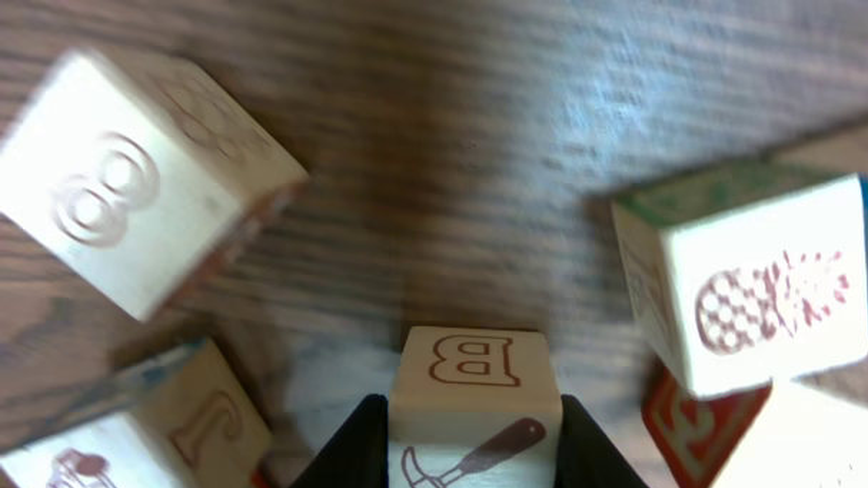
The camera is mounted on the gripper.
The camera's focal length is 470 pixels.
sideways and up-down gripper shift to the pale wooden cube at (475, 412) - right by 0.1 in / up by 0.6 in
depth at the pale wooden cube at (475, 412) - 3.1 in
